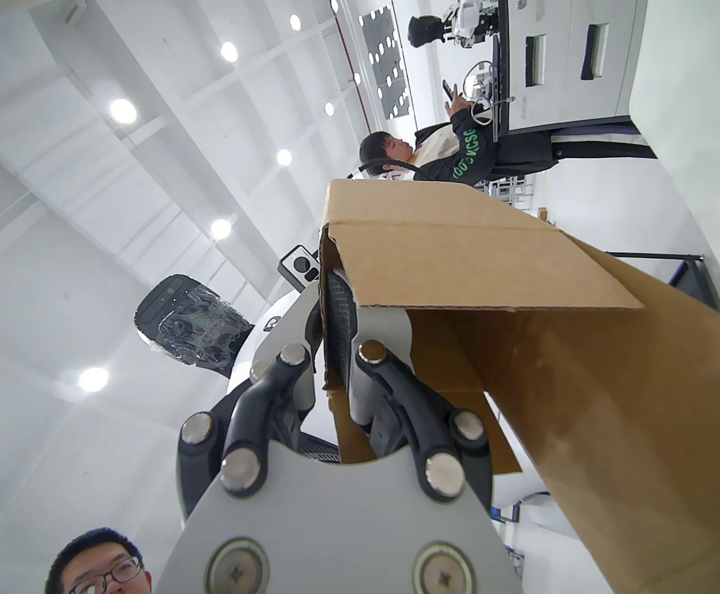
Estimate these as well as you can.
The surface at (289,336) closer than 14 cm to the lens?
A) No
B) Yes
B) Yes

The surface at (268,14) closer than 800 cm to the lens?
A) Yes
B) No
A) Yes

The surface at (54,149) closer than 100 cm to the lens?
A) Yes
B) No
B) No

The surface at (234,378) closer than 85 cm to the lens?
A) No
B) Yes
B) Yes

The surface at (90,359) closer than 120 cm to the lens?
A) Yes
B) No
B) No

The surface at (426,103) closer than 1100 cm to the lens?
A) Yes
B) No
A) Yes

